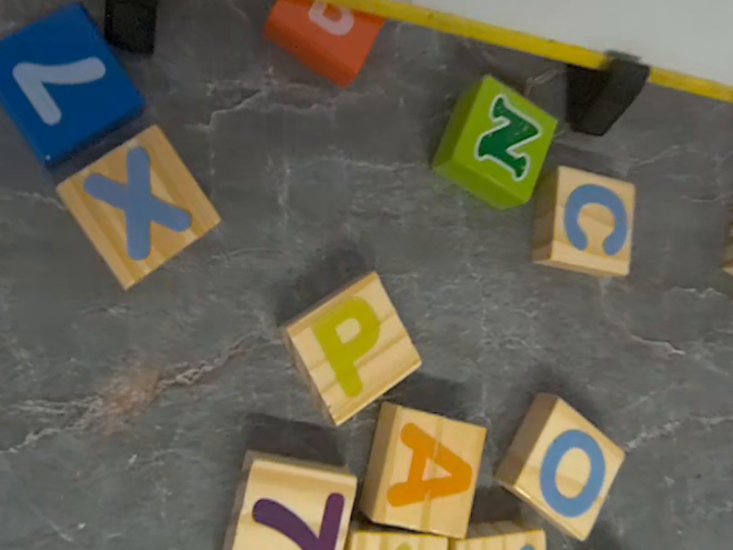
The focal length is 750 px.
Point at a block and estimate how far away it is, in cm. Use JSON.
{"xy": [352, 347], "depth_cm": 20.9}
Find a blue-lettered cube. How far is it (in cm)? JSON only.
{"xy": [63, 88], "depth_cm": 18.9}
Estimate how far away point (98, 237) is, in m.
0.188
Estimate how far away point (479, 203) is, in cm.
24.6
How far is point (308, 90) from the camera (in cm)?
22.9
